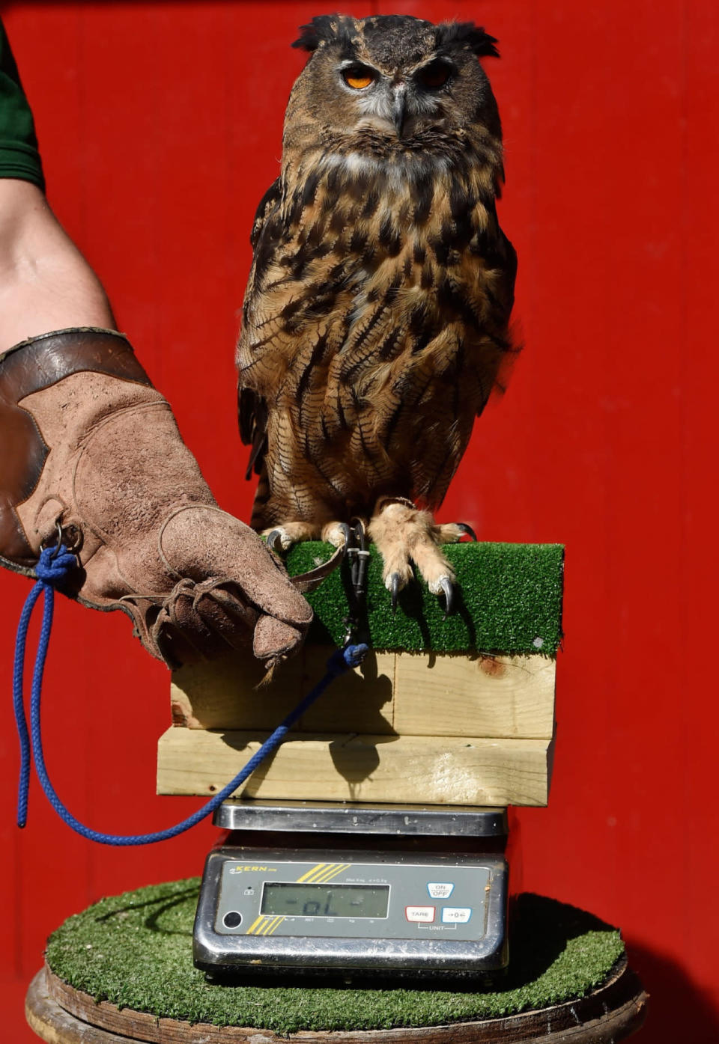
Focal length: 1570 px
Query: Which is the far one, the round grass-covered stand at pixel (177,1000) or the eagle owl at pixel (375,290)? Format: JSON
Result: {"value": "eagle owl"}
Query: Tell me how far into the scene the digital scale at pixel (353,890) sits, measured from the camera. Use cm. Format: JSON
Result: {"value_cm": 109.6}
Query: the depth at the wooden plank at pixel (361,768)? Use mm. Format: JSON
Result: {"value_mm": 1149}
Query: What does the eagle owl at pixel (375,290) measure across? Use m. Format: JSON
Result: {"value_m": 0.228}
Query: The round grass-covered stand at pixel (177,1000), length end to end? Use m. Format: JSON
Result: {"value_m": 0.420}
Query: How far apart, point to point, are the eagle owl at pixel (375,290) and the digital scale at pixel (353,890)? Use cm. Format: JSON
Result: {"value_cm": 50.3}
